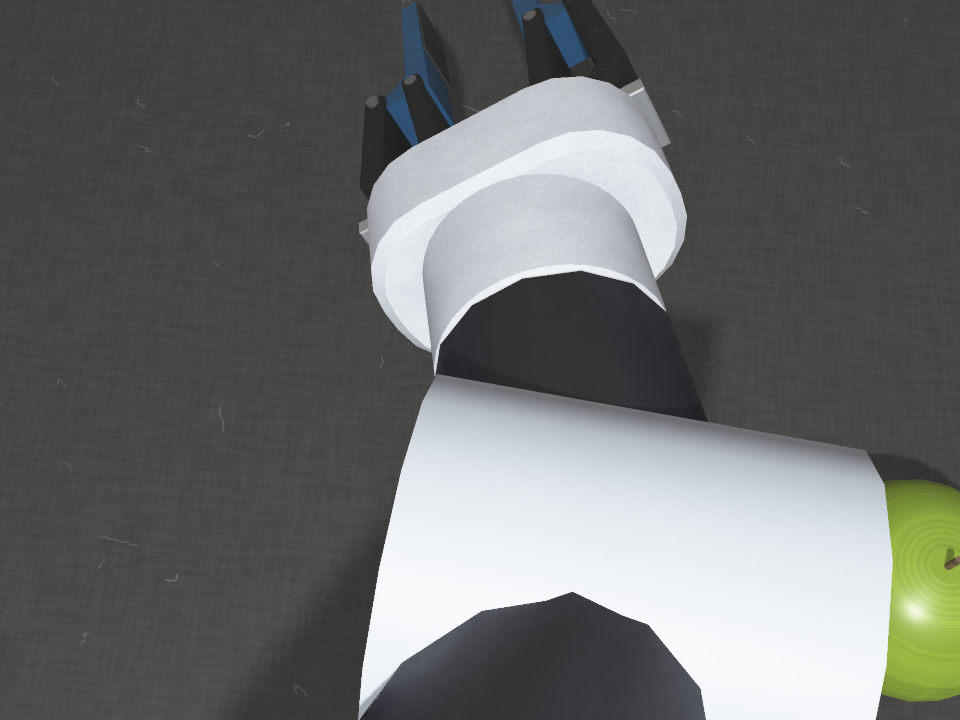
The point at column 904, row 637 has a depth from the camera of 39 centimeters.
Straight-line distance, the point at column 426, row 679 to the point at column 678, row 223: 17 centimeters.
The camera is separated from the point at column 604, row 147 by 30 centimeters.
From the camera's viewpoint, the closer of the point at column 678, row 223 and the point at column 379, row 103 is the point at column 678, row 223.
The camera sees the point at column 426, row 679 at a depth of 19 centimeters.
